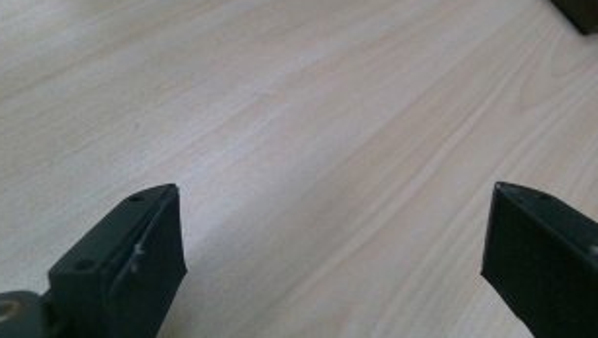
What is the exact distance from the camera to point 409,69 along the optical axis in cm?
19.5

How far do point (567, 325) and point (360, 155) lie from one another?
0.330ft

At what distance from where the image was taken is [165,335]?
11.7 centimetres

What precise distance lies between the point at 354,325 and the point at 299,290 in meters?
0.021

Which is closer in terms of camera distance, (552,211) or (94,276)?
(94,276)

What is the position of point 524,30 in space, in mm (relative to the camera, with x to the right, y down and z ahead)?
(125, -77, 238)

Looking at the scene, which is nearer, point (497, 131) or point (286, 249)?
point (286, 249)

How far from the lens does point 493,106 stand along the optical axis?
0.663ft

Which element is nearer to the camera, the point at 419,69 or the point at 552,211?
the point at 552,211

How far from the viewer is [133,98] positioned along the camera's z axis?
0.145 metres

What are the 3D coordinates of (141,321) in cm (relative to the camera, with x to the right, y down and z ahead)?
(-2.8, 2.7, 7.4)

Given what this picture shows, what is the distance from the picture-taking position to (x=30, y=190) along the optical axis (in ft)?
0.400

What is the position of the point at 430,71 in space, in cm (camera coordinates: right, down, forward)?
(6.1, -4.5, 19.9)

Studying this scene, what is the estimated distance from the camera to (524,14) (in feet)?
0.804

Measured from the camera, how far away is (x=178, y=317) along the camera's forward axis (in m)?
0.120

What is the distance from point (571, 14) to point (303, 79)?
189 millimetres

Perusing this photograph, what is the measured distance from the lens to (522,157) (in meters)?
0.193

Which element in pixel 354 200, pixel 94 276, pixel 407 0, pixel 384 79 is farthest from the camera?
pixel 407 0

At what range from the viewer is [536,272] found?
80 millimetres

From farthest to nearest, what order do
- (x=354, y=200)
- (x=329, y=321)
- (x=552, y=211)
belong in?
(x=354, y=200), (x=329, y=321), (x=552, y=211)

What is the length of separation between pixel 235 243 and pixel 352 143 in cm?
6.2

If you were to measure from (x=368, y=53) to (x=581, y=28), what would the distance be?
154mm
